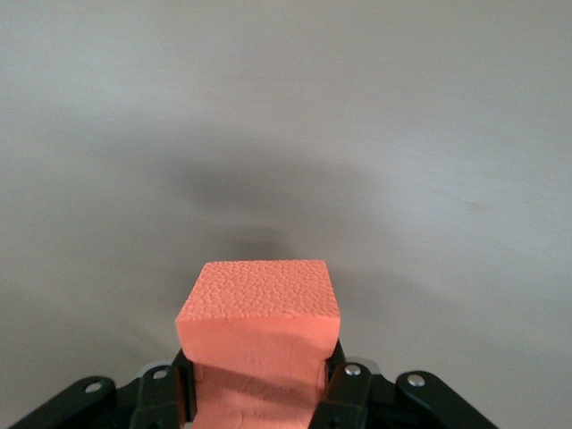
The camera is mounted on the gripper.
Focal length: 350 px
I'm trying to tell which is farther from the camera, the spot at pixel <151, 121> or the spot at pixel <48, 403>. The spot at pixel <151, 121>
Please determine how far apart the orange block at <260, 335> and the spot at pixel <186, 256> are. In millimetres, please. 159 millimetres
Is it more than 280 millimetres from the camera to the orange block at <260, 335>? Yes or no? No
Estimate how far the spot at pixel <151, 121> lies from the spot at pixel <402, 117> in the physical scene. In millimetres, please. 182 millimetres
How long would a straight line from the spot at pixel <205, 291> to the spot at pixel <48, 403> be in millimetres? 58 millimetres
